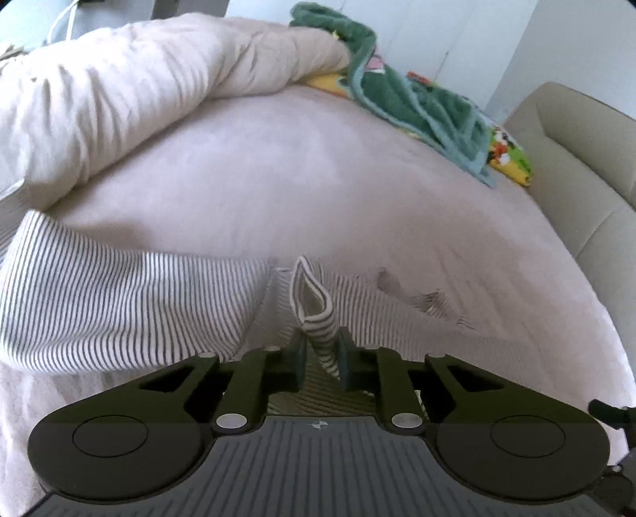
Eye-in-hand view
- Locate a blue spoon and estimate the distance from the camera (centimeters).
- No blue spoon in view, so I can't say.
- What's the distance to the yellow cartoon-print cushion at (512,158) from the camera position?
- Approx. 96.5 centimetres.
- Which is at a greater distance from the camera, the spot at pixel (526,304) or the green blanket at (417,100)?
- The green blanket at (417,100).
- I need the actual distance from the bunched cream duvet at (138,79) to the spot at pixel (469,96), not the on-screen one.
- Approx. 236.0 centimetres.
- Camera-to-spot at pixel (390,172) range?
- Approx. 50.2 centimetres.
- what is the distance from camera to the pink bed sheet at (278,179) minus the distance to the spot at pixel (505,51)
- Approx. -112.9 centimetres.
